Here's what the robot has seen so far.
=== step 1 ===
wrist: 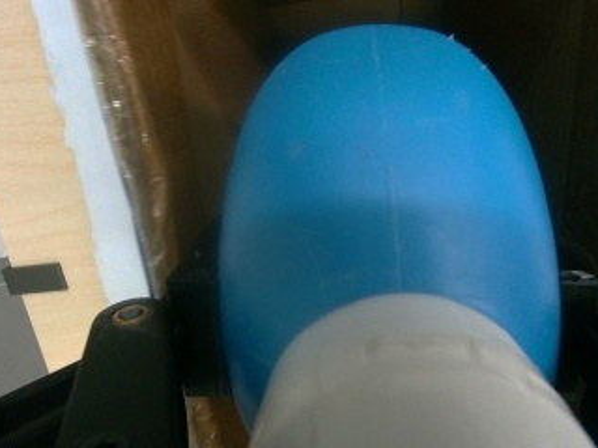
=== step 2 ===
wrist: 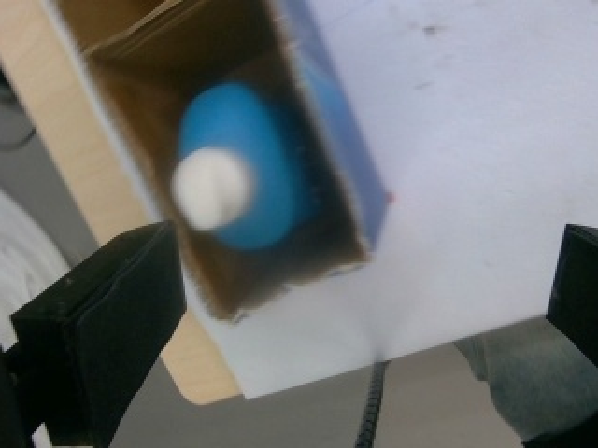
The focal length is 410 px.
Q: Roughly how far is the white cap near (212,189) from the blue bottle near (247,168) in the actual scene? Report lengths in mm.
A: 21 millimetres
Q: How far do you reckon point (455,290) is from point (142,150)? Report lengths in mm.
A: 275 millimetres
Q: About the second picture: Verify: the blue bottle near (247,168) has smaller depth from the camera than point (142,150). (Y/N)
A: Y
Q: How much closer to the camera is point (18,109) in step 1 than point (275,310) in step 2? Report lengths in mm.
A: 127 millimetres
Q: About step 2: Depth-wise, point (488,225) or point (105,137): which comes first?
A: point (488,225)
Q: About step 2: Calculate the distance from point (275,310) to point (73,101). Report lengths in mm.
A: 288 millimetres
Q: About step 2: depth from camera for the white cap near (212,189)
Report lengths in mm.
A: 163 millimetres
